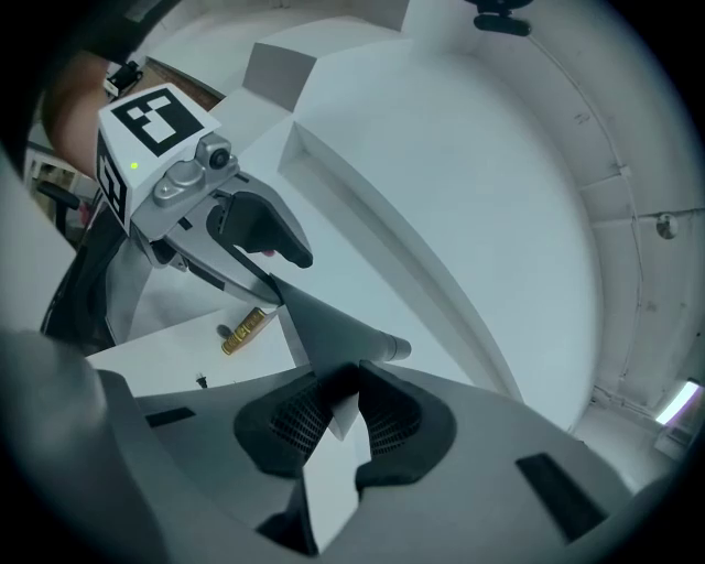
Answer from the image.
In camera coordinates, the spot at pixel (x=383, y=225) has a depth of 61.9 cm.
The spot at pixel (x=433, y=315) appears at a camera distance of 65.0 cm.
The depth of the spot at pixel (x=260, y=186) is 13.2 cm.
